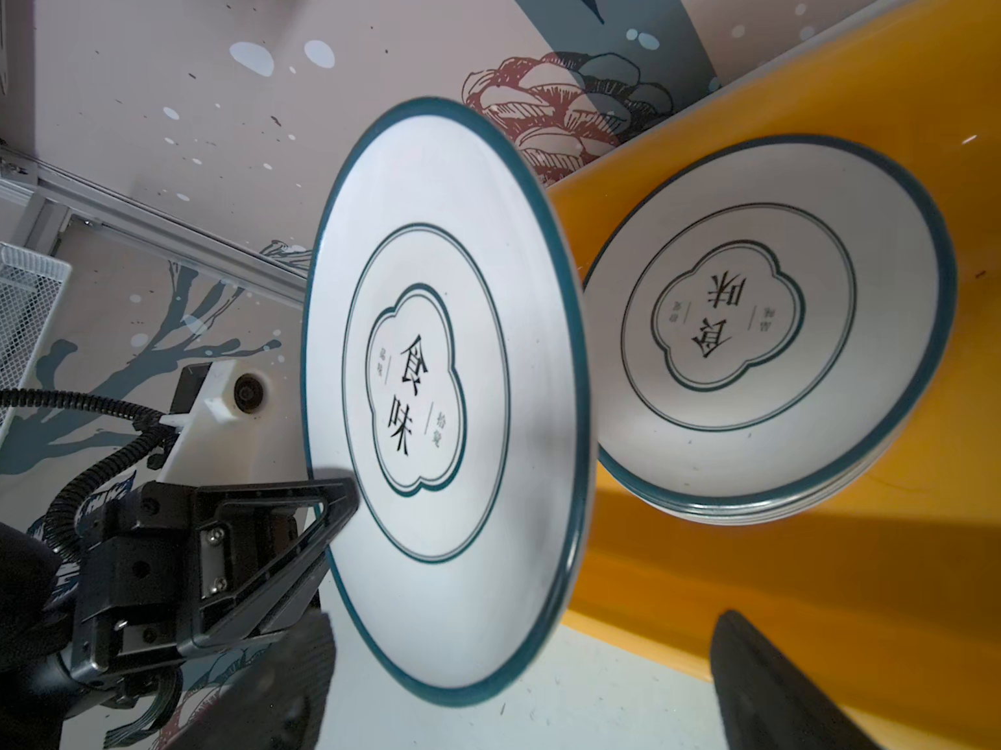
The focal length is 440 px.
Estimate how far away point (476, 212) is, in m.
0.119
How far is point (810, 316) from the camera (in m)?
0.204
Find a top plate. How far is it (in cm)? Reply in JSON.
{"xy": [444, 371], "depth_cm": 14.7}
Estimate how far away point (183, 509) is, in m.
0.192
